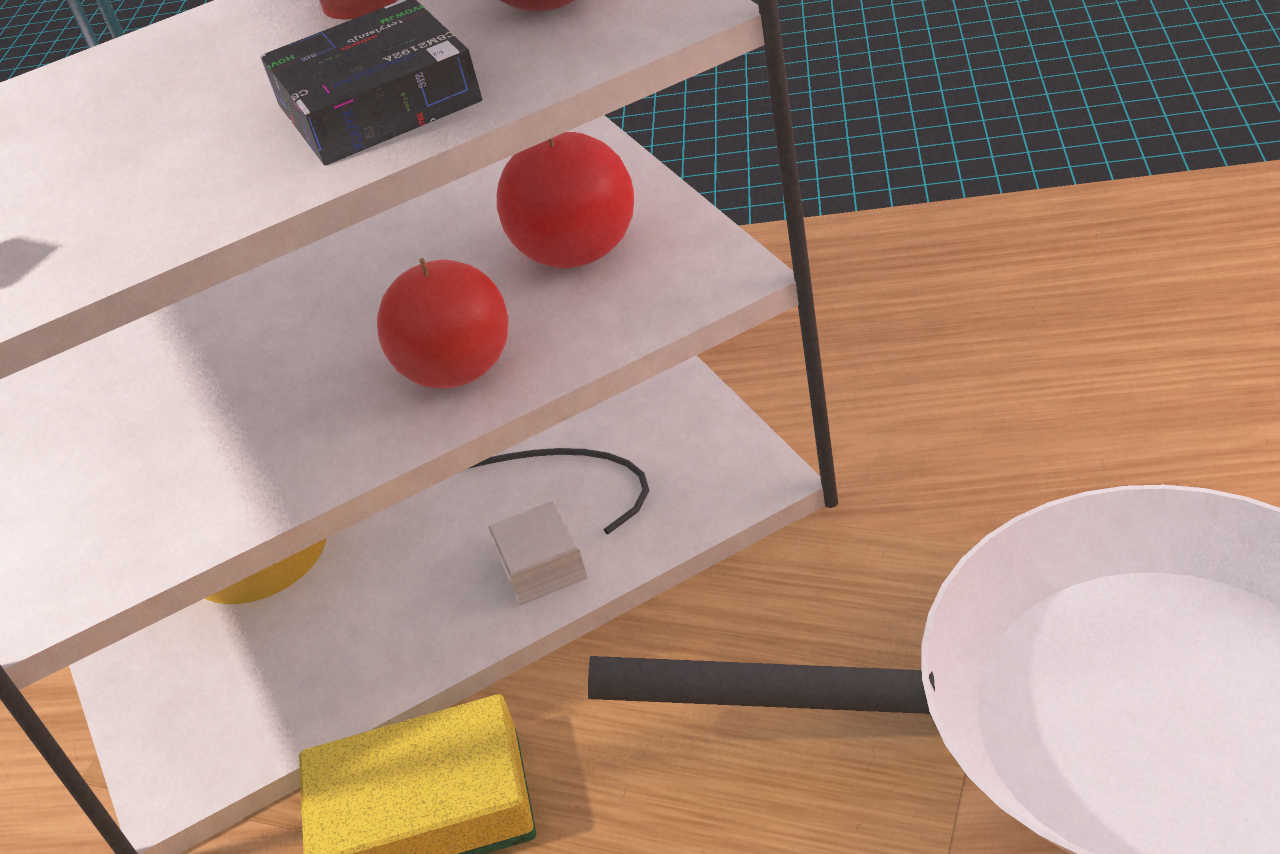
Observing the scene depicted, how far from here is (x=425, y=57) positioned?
0.66 m

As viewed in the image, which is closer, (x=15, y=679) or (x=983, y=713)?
(x=15, y=679)

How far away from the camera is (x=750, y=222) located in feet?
8.25

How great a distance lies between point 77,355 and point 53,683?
206 millimetres

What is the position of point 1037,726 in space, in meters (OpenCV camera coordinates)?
(0.202, 0.152, 0.756)

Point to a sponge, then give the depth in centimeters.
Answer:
(420, 786), 75.8 centimeters

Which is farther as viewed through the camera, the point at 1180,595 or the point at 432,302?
the point at 1180,595

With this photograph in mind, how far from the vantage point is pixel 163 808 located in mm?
801

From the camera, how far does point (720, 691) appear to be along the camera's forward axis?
740mm

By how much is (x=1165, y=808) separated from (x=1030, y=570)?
0.491 feet

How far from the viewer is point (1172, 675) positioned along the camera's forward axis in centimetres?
76.5

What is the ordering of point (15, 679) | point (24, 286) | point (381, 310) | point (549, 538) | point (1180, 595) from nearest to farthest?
point (24, 286) < point (15, 679) < point (381, 310) < point (1180, 595) < point (549, 538)

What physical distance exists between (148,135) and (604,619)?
1.190 feet

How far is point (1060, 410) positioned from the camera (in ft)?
3.04

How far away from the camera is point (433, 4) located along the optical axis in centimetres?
75.8

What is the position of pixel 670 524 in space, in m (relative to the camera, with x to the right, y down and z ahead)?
(0.018, 0.058, 0.893)

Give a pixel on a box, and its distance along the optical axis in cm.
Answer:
(371, 79), 64.9 cm

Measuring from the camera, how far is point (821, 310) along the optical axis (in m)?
1.04

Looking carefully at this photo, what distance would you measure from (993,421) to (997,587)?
160 mm
